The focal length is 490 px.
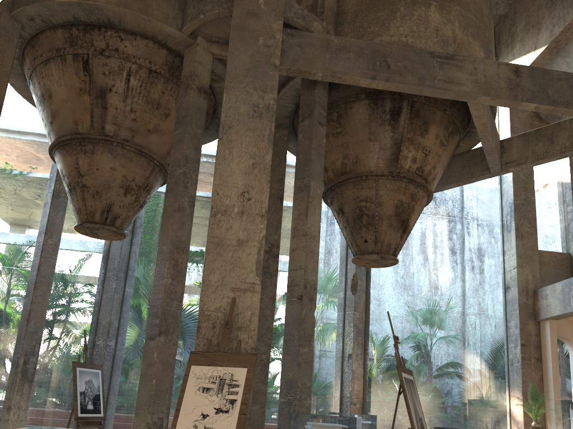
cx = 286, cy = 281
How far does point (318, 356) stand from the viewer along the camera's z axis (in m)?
46.0

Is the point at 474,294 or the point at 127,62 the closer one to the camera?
the point at 127,62

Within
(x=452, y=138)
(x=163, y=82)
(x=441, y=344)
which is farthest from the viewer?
(x=441, y=344)

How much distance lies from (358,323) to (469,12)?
20.6 ft

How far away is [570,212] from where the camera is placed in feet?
39.3

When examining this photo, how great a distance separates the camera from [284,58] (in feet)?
22.8

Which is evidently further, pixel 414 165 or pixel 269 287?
pixel 269 287

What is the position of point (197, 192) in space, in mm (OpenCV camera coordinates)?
(-8156, -8045, 44938)

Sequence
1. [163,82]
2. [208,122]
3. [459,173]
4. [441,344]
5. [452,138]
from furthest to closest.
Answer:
[441,344]
[459,173]
[208,122]
[452,138]
[163,82]

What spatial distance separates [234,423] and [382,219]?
5.07 m

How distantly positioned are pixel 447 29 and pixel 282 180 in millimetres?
3701

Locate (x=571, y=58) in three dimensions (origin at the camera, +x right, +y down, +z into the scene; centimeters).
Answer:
(645, -504, 1112)

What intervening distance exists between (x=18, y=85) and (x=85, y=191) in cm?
290

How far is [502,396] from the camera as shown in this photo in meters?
46.2

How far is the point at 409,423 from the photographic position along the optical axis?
44.1 m

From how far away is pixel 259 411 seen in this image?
28.4ft

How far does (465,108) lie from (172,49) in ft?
16.3

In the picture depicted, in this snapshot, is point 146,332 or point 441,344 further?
point 441,344

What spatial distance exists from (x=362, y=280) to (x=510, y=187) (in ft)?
14.6

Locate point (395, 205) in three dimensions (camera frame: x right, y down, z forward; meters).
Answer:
(1.84, -1.27, 8.25)

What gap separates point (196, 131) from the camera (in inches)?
285

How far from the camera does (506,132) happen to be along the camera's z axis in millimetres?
12529

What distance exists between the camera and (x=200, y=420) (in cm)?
435
